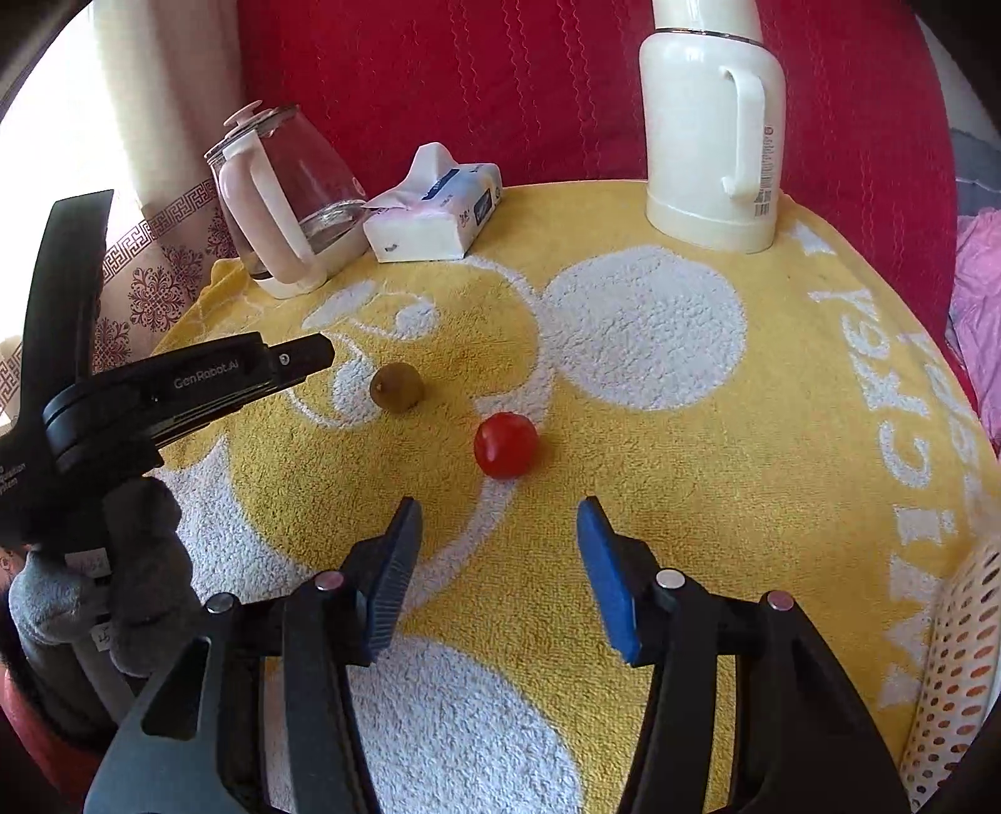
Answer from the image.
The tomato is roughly 2.6 cm across.
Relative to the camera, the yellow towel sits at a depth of 15.8 cm.
